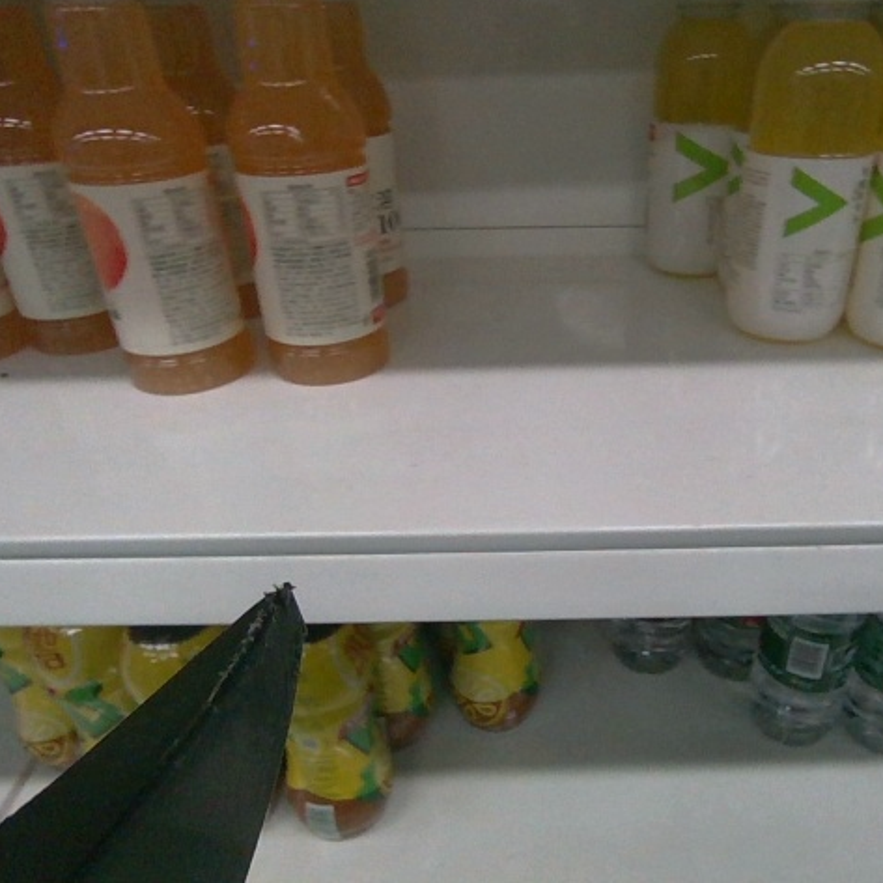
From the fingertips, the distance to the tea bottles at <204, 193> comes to 12.9 inches.
